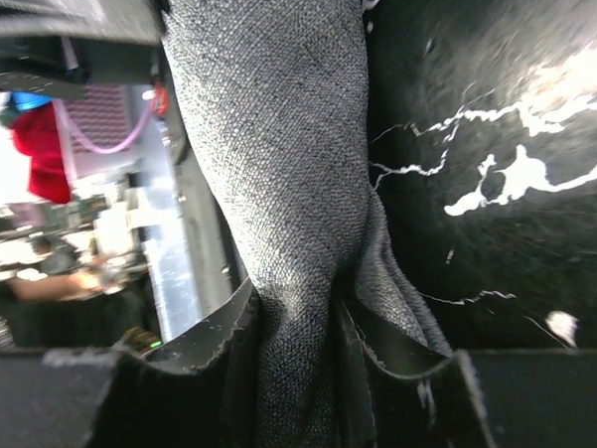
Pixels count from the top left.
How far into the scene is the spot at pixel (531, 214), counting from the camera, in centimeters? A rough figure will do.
From where the picture was taken, the spot at pixel (531, 214) is about 8 centimeters away.
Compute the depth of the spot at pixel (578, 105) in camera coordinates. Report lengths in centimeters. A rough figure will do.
The spot at pixel (578, 105) has a depth from the camera of 7 centimeters.
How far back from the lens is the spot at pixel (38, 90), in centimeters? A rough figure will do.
From the viewpoint of this photo, the spot at pixel (38, 90) is 30 centimeters away.
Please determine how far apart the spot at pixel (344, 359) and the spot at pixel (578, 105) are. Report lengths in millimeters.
As the crow flies, the spot at pixel (344, 359) to the spot at pixel (578, 105) is 72 millimeters.
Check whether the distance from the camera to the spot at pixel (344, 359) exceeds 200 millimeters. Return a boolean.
False
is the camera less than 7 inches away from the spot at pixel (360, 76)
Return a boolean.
True
